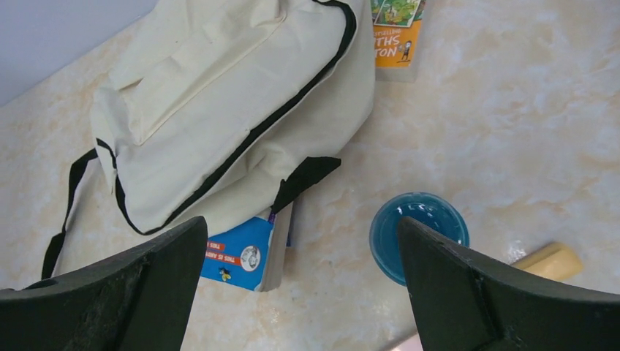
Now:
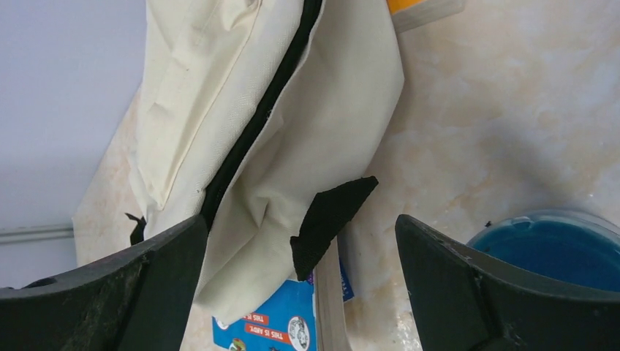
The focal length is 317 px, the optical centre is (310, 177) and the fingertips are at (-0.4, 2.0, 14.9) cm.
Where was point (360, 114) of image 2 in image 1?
[342, 120]
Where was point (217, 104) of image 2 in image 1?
[226, 77]
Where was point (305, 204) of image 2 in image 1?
[296, 162]
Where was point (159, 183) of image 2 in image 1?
[147, 122]
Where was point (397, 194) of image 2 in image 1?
[342, 182]
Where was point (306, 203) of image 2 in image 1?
[297, 161]
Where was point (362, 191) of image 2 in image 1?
[330, 166]
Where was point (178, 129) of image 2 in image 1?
[184, 83]
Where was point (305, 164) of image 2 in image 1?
[301, 138]
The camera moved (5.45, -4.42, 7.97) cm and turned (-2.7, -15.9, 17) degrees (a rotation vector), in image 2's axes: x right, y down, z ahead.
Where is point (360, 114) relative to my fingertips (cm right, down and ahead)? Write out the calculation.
Match in image 1: (342, 120)
Lens distortion: small
Without the rotation = (342, 120) rotated by (2.7, 15.9, -17) degrees = (413, 79)
Shift in x = 413 - 360 = 53 px
Pixels from centre = 413 - 310 = 103 px
Depth = (focal length · move right - pixels from centre · move ahead) / shift = (317 · 5.45 - 103 · 7.97) / 53 = (1727.65 - 820.91) / 53 = 906.74 / 53 = 17.1 cm
Right of the camera = (x - centre x) · depth / focal length = (360 - 310) · 17.1 / 317 = 2.7 cm
Down from the camera = (y - centre y) · depth / focal length = (114 - 177) · 17.1 / 317 = -3.4 cm
From the fingertips = (right, down, depth) - fingertips = (2.7, -3.4, 17.1) - (-0.4, 2.0, 14.9) = (3.1, -5.4, 2.2) cm
Between the fingers? no
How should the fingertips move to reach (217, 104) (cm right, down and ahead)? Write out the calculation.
Match in image 1: (226, 77)
Lens distortion: small
Without the rotation = (226, 77) rotated by (2.7, 15.9, -17) degrees = (287, 81)
Shift in x = 287 - 217 = 70 px
Pixels from centre = 287 - 310 = -23 px
Depth = (focal length · move right - pixels from centre · move ahead) / shift = (317 · 5.45 - (-23) · 7.97) / 70 = (1727.65 - (-183.31)) / 70 = 1910.96 / 70 = 27.3 cm
Right of the camera = (x - centre x) · depth / focal length = (217 - 310) · 27.3 / 317 = -8.0 cm
Down from the camera = (y - centre y) · depth / focal length = (104 - 177) · 27.3 / 317 = -6.3 cm
From the fingertips = (right, down, depth) - fingertips = (-8.0, -6.3, 27.3) - (-0.4, 2.0, 14.9) = (-7.6, -8.3, 12.4) cm
Between the fingers? no
